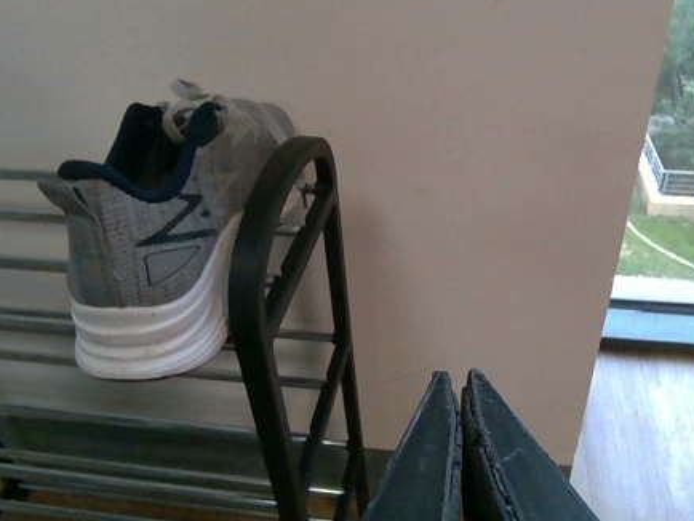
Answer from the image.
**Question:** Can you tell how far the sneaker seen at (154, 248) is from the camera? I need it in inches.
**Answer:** 12

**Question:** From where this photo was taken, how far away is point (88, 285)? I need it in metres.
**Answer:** 0.31

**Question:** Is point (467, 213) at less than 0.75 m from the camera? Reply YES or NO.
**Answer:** YES

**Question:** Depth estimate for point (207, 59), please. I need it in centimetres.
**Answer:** 50

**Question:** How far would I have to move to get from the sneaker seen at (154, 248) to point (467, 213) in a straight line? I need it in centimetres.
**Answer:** 30

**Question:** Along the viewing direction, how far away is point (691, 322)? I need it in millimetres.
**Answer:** 1057

